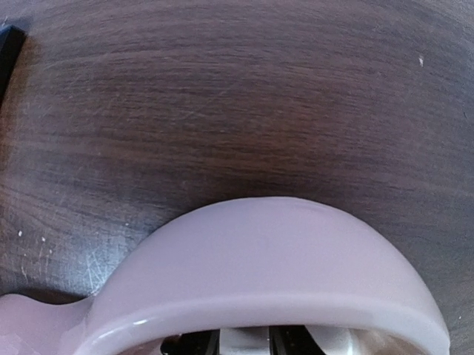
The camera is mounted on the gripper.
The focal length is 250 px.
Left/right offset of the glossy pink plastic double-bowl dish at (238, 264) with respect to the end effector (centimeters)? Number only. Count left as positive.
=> +0.2
